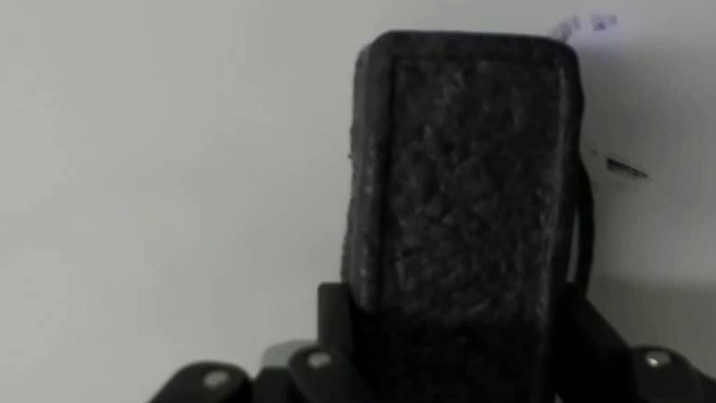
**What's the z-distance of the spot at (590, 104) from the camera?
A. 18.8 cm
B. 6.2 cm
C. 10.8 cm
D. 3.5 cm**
A

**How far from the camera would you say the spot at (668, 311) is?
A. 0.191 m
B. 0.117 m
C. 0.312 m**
A

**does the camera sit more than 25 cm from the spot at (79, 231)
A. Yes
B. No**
B

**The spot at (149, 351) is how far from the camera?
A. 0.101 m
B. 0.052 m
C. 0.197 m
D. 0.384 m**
C

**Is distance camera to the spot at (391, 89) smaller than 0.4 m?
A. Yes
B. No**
A

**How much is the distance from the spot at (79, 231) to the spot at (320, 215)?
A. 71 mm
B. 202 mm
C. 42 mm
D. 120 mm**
A

